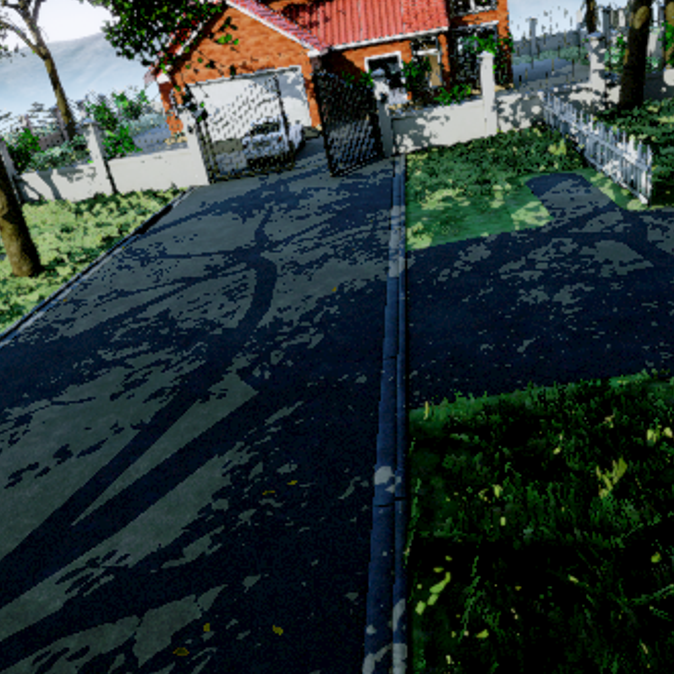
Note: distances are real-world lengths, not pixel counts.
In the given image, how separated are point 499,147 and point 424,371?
12223 mm

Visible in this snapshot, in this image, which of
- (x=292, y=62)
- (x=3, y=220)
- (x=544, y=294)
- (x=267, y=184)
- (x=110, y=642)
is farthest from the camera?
(x=292, y=62)

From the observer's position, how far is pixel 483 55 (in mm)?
19030

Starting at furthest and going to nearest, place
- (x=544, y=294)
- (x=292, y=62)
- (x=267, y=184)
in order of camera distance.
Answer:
(x=292, y=62)
(x=267, y=184)
(x=544, y=294)

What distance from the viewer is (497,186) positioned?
1451 centimetres

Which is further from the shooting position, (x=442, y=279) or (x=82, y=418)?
(x=442, y=279)

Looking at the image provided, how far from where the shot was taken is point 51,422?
852 cm

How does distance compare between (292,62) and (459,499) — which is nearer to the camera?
(459,499)

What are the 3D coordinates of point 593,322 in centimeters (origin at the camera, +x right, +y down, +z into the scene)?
(321, -20, 797)

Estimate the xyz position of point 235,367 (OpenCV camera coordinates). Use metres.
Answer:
(-1.36, 0.38, 8.96)

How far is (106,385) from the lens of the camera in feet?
30.1

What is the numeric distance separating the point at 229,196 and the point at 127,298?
25.2ft

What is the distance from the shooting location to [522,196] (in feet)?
44.5

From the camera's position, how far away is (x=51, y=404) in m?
8.99

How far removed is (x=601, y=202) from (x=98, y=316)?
31.4ft

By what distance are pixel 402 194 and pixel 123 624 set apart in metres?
12.4

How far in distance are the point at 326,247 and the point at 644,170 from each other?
6.09m

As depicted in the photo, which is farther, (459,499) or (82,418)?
(82,418)

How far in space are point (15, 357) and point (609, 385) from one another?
898cm

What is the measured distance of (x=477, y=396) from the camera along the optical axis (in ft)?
23.4

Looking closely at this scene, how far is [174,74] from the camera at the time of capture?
1097 inches

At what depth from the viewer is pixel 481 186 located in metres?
15.1

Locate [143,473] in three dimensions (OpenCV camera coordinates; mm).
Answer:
(-2030, 1413, 7098)
